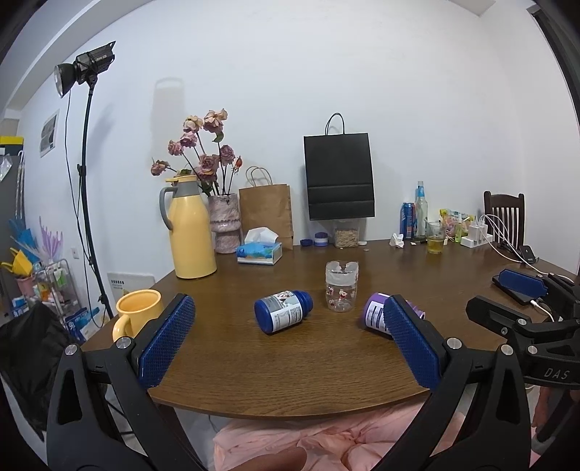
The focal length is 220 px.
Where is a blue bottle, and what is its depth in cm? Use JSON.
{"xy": [283, 312], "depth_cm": 34.5}
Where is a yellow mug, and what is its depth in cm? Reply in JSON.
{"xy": [138, 315], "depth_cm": 27.7}
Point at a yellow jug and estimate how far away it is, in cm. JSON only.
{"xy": [190, 228], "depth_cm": 58.9}
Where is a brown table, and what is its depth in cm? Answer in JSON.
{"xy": [253, 362], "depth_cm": 28.4}
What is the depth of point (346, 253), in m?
0.780
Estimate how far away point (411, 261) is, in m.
0.636
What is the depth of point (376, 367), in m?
0.251
